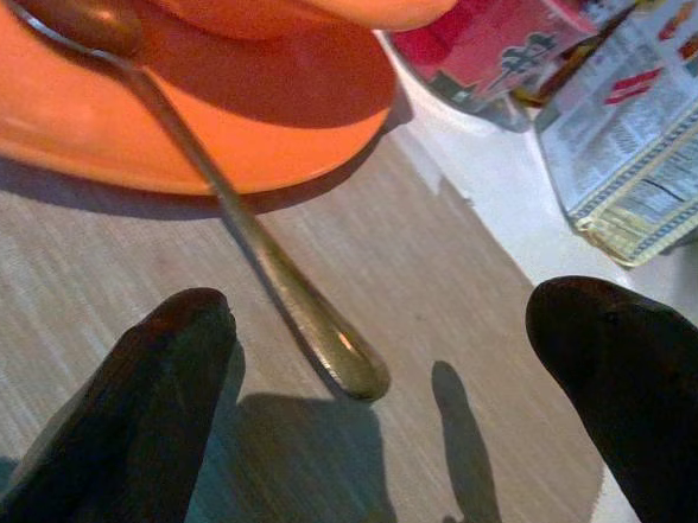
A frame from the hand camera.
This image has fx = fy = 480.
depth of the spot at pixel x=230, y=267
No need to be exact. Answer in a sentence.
Judging by eye, the spot at pixel x=230, y=267 is 15 cm from the camera.
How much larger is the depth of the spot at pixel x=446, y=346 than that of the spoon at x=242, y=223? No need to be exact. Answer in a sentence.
The additional distance from the camera to the spot at pixel x=446, y=346, beyond the spoon at x=242, y=223, is 4 cm.
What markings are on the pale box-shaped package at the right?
It has small printed text, some red marks and a patterned blue border.
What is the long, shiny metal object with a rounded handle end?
A spoon
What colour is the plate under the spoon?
Orange
